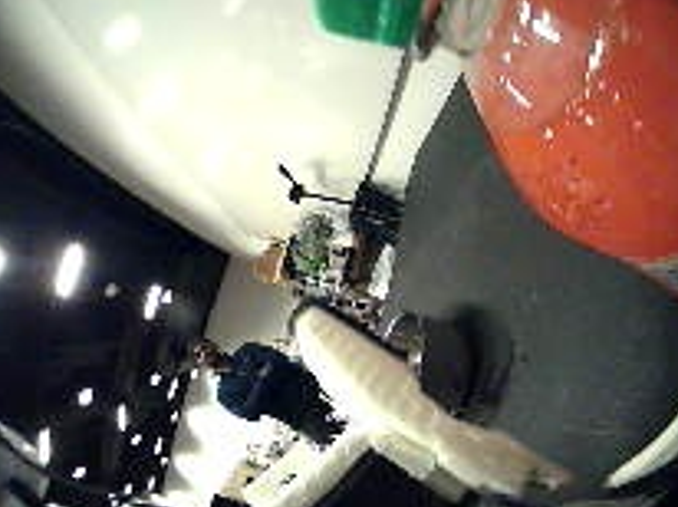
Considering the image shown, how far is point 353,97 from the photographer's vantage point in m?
0.735

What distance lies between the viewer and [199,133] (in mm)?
1141

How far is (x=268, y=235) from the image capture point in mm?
3082

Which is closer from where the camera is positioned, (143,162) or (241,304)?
(143,162)

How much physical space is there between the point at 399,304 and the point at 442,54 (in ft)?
2.154

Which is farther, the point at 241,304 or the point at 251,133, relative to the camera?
the point at 241,304

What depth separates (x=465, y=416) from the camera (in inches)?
10.30

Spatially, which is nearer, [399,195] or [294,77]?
[294,77]

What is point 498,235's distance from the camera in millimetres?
318

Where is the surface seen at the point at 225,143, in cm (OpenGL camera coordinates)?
(-60.5, 59.5, -119.5)

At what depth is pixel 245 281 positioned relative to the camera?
6.868m

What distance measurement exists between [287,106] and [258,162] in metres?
0.566

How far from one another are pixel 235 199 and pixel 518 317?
2200 millimetres

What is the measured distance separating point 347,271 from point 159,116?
1.447 meters

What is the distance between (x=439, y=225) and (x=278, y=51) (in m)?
0.669

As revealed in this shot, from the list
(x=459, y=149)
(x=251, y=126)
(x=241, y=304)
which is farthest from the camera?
(x=241, y=304)

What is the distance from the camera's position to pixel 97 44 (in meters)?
0.507

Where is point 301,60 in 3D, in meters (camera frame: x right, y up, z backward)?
(-0.096, 0.577, -0.625)

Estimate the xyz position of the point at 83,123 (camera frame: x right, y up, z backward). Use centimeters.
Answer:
(-206.4, 103.4, -123.5)

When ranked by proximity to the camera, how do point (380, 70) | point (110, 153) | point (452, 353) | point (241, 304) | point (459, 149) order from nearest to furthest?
point (452, 353) → point (459, 149) → point (380, 70) → point (110, 153) → point (241, 304)

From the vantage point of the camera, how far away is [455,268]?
1.382 ft

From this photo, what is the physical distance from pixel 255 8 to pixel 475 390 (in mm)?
900

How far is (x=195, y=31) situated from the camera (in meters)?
0.521
